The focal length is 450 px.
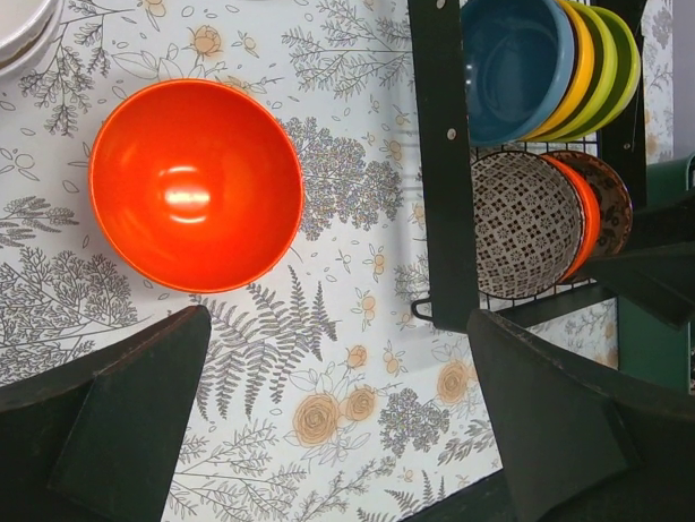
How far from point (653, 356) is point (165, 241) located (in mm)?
582

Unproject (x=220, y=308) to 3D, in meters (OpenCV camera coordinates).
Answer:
(-0.085, 0.032, 0.294)

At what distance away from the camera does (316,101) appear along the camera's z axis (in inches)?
13.02

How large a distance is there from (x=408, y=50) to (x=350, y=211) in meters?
0.151

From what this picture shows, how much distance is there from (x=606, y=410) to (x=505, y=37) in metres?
0.354

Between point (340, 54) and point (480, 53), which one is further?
point (480, 53)

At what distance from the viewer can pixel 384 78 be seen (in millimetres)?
365

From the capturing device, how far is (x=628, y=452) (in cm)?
6.7

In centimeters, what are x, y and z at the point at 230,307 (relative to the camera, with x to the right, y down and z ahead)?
(-7.9, 3.1, 29.8)

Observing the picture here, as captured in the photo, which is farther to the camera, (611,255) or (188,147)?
(611,255)

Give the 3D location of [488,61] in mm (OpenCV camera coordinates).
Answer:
(115, -162, 361)

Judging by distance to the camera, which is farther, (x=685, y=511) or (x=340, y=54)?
(x=340, y=54)

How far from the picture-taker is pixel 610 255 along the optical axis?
0.350m

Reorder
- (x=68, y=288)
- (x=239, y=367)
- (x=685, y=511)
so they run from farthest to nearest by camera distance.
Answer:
1. (x=239, y=367)
2. (x=68, y=288)
3. (x=685, y=511)

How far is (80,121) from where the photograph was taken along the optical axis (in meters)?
0.248

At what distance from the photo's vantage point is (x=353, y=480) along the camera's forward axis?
35.7 centimetres

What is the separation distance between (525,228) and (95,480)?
1.063 feet

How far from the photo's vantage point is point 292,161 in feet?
0.854

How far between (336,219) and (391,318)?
0.098 m

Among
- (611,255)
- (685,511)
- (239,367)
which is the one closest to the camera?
(685,511)

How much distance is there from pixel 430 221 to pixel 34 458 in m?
0.312

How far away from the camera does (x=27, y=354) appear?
0.236 m

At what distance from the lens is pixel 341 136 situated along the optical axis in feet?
1.127
